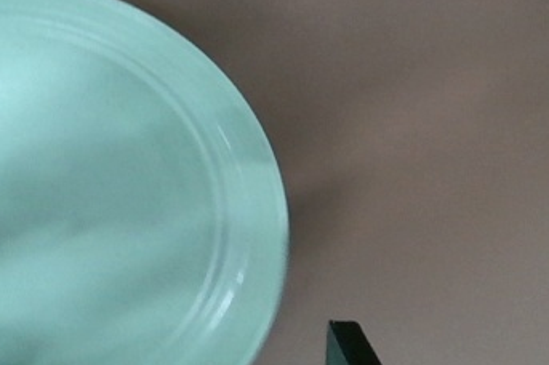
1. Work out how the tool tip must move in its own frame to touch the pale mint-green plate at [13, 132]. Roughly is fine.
It needs 5 cm left, 5 cm up and 5 cm forward.
